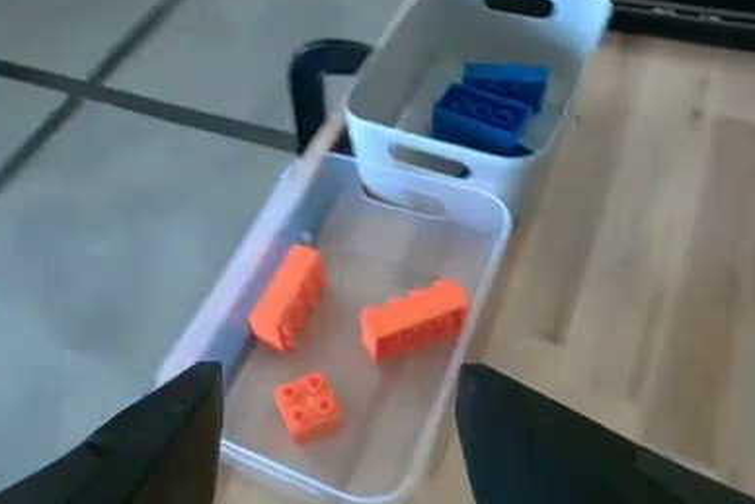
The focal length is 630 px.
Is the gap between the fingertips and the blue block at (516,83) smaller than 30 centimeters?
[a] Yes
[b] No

[b]

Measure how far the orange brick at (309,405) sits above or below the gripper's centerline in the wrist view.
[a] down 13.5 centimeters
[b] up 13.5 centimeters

[a]

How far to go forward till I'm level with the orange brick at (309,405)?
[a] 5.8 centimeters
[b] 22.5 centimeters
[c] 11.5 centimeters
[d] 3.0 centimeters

[b]

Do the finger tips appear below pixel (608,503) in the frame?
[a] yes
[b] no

[b]

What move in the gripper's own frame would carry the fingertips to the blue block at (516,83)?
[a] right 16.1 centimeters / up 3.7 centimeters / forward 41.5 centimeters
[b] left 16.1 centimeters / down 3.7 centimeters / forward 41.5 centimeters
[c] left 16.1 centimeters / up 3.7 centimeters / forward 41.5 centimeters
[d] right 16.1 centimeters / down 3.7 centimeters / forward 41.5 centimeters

[a]

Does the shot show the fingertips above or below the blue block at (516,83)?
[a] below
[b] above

[a]

